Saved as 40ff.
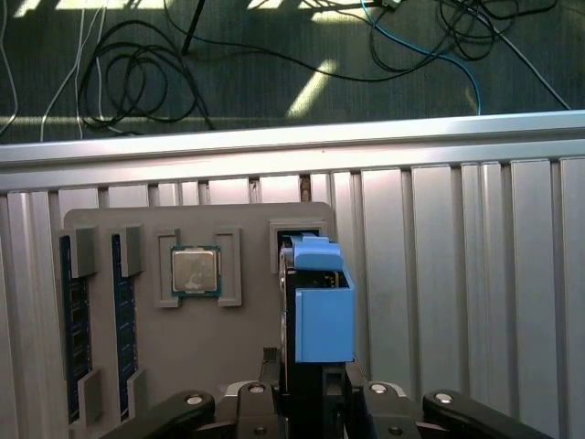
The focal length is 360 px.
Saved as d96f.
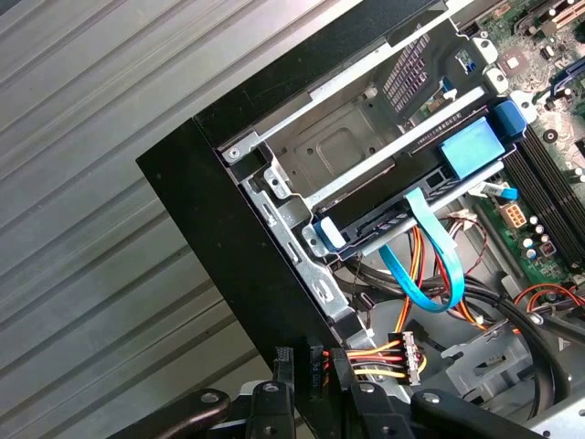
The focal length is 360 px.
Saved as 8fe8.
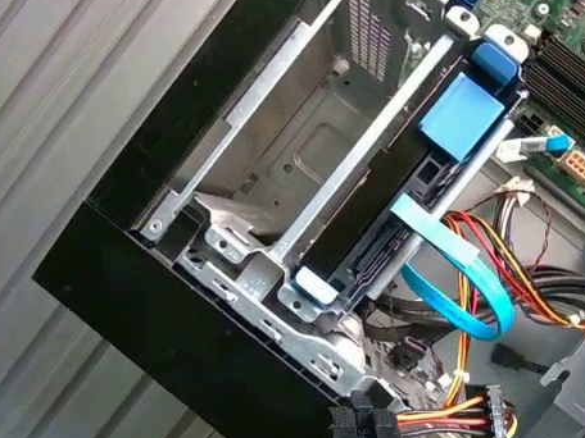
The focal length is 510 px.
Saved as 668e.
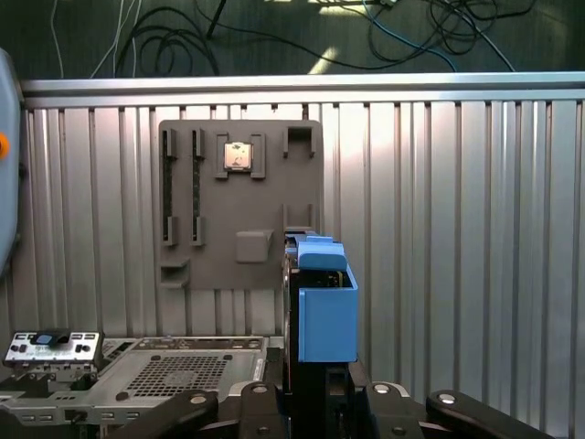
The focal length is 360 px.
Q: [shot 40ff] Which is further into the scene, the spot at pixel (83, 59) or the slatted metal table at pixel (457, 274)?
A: the spot at pixel (83, 59)
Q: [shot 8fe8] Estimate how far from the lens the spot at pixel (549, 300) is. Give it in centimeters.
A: 29.9 cm
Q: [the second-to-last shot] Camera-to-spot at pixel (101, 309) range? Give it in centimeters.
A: 18.3 cm
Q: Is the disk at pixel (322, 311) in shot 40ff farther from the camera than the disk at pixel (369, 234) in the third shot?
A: no
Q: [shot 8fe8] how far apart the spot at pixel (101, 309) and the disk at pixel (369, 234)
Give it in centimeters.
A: 10.0 cm
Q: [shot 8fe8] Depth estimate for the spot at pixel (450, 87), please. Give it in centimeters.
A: 18.0 cm
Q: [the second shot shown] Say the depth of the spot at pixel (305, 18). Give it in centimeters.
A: 33.9 cm
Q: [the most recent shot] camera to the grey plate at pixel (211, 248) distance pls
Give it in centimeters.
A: 46.4 cm
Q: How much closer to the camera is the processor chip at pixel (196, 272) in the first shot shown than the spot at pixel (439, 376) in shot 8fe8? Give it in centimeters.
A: 6.0 cm
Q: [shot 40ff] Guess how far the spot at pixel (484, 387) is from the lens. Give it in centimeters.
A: 28.7 cm
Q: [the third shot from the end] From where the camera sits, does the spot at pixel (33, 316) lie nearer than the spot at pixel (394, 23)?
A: no
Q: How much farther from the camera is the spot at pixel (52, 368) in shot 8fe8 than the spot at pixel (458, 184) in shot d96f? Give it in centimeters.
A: 18.3 cm
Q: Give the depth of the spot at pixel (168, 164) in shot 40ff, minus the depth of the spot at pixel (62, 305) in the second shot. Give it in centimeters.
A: -7.8 cm
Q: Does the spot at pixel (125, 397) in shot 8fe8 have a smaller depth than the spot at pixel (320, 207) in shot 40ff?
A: no
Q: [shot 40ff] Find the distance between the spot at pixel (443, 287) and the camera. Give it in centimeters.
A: 28.5 cm
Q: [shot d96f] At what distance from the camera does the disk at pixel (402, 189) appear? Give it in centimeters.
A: 18.4 cm
